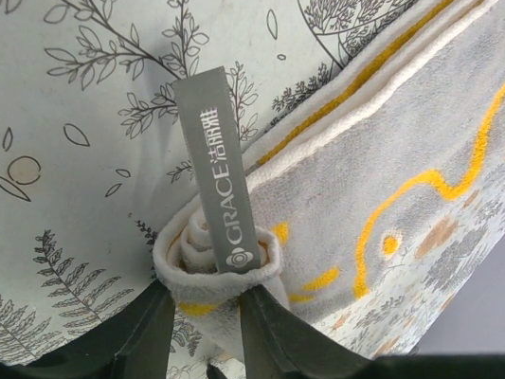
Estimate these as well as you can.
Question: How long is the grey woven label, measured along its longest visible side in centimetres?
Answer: About 5.8 centimetres.

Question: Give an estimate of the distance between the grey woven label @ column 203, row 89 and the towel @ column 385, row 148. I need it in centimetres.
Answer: Straight line: 9.4 centimetres.

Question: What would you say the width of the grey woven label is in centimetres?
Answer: 1.2 centimetres, roughly.

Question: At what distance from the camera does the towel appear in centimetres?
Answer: Estimated at 16.2 centimetres.

